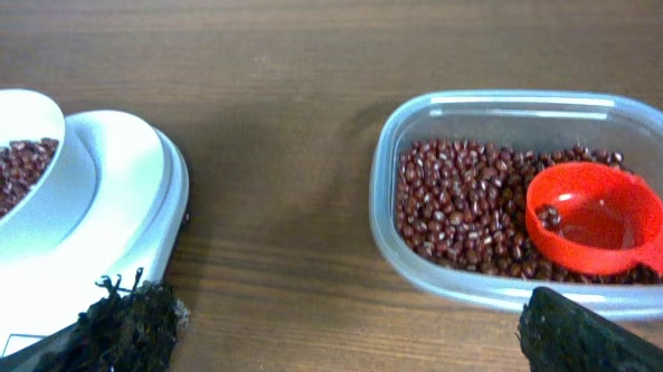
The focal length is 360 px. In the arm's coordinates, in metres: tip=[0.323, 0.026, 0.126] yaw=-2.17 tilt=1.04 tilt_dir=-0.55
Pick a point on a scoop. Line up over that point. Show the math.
Scoop: at (615, 237)
Spot straight below the gripper: (375, 367)
Error right in the picture ≈ 0.128 m
Error up in the picture ≈ 0.054 m
Picture right, in the arm's axes = (cos(yaw), sin(yaw)) = (cos(-2.17), sin(-2.17)) = (-0.564, -0.826)
Picture up, in the arm's axes = (-sin(yaw), cos(yaw)) = (0.826, -0.564)
Move = error right × picture right + error up × picture up = 0.128 × (-0.564, -0.826) + 0.054 × (0.826, -0.564) = (-0.028, -0.136) m
Target = tip + move = (0.323, 0.026) + (-0.028, -0.136) = (0.295, -0.110) m
Distance to move = √((-0.028)² + (-0.136)²) = 0.139 m
Lined up before the move (within 0.02 m)? 0.139 ≥ 0.02, so no
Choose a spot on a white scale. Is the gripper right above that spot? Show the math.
White scale: at (120, 239)
Spot straight below the gripper: (375, 367)
Error right in the picture ≈ -0.156 m
Error up in the picture ≈ 0.068 m
Picture right, in the arm's axes = (cos(yaw), sin(yaw)) = (cos(-2.17), sin(-2.17)) = (-0.564, -0.826)
Picture up, in the arm's axes = (-sin(yaw), cos(yaw)) = (0.826, -0.564)
Move = error right × picture right + error up × picture up = -0.156 × (-0.564, -0.826) + 0.068 × (0.826, -0.564) = (0.144, 0.091) m
Target = tip + move = (0.323, 0.026) + (0.144, 0.091) = (0.467, 0.117) m
Distance to move = √(0.144² + 0.091²) = 0.170 m
Lined up (within 0.02 m)? 0.170 ≥ 0.02, so no
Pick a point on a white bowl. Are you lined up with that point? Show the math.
White bowl: at (40, 220)
Spot straight below the gripper: (375, 367)
Error right in the picture ≈ -0.180 m
Error up in the picture ≈ 0.065 m
Picture right, in the arm's axes = (cos(yaw), sin(yaw)) = (cos(-2.17), sin(-2.17)) = (-0.564, -0.826)
Picture up, in the arm's axes = (-sin(yaw), cos(yaw)) = (0.826, -0.564)
Move = error right × picture right + error up × picture up = -0.180 × (-0.564, -0.826) + 0.065 × (0.826, -0.564) = (0.155, 0.112) m
Target = tip + move = (0.323, 0.026) + (0.155, 0.112) = (0.478, 0.138) m
Distance to move = √(0.155² + 0.112²) = 0.191 m
Lined up (within 0.02 m)? 0.191 ≥ 0.02, so no
